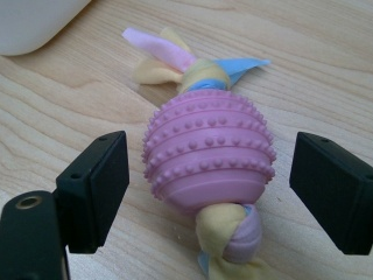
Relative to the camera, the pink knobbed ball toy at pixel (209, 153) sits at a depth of 8.8 centimetres.
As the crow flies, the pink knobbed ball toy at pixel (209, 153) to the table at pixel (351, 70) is 12.8 centimetres.
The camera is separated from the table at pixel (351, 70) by 15.8 centimetres.
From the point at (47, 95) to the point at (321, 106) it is 17.2 centimetres.
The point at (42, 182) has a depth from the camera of 14.4 centimetres.
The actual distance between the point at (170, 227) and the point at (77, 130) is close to 8.1 centimetres.
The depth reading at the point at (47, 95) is 16.4 centimetres.
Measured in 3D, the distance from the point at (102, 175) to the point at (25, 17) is 13.1 centimetres.
